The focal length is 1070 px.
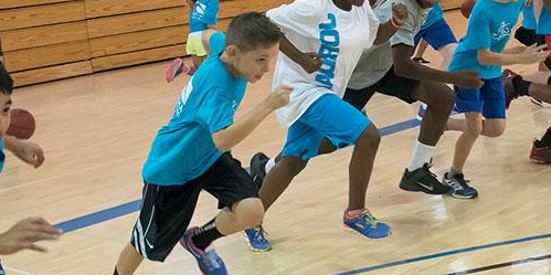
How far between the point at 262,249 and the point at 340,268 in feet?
1.75

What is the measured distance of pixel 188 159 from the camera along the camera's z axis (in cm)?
404

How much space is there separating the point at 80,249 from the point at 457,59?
2.35 meters

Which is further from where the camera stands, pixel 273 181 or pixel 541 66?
pixel 541 66

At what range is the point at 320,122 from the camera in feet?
16.5

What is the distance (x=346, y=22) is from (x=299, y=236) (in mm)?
1113

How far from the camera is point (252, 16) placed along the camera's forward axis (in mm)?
3989

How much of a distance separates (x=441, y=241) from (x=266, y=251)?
2.78 feet

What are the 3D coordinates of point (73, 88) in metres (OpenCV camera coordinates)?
(-2.24, -0.54, 12.01)

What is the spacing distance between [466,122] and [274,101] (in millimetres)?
2637

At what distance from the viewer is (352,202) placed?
5.42m

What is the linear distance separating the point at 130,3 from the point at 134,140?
542 cm

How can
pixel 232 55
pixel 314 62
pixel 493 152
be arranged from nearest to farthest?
pixel 232 55 < pixel 314 62 < pixel 493 152

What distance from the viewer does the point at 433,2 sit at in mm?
5670

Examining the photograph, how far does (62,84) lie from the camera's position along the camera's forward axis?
492 inches

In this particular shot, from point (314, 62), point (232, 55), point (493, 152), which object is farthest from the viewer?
point (493, 152)

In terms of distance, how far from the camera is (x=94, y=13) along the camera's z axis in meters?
13.3

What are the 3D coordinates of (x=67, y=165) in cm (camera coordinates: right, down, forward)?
(-147, 20, 770)

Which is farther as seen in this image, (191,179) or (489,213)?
(489,213)

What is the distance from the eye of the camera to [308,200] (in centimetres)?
621

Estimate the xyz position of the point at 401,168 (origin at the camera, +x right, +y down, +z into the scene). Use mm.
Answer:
(803, 197, 6815)

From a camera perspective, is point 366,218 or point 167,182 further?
point 366,218

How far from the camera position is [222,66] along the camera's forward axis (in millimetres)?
4048
